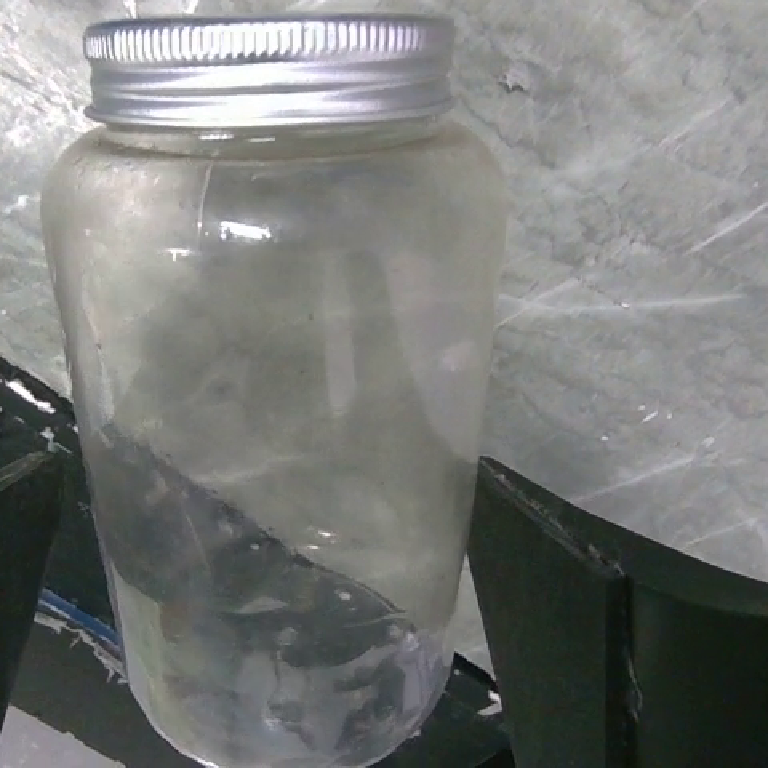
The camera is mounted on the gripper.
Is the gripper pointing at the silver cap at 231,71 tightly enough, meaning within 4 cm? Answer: no
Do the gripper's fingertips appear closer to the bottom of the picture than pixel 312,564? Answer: no
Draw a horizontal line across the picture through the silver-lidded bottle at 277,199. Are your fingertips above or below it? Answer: below
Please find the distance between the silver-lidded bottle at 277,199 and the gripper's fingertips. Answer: around 6.8 cm
